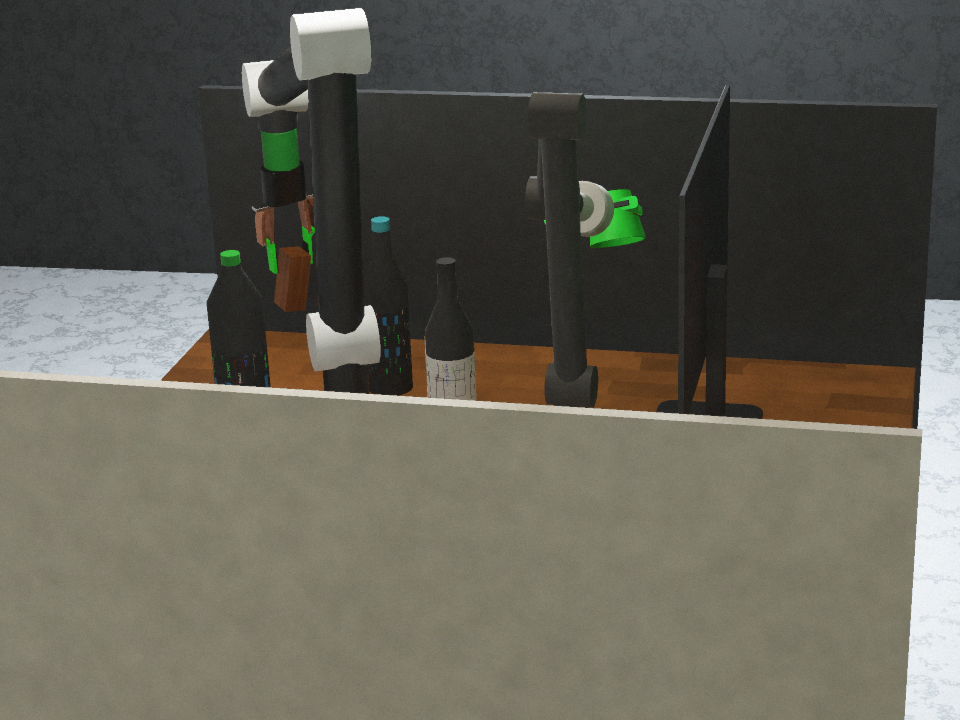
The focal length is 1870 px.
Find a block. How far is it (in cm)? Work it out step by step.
Position in the image: (292, 279)
Endpoints: (289, 311), (295, 247)
Apparent span = √((295 - 289)² + (311 - 247)²) = 64 px
Actual span ≈ 11.7 cm
Depth = focal length · actual span / apparent span = 1870 · 11.7 / 64 = 341.9 cm
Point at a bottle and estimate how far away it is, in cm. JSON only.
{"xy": [389, 316], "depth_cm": 308.2}
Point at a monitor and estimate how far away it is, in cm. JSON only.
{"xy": [705, 276], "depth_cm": 281.1}
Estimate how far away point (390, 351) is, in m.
3.106
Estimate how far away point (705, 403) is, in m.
3.043
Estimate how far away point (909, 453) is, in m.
2.200
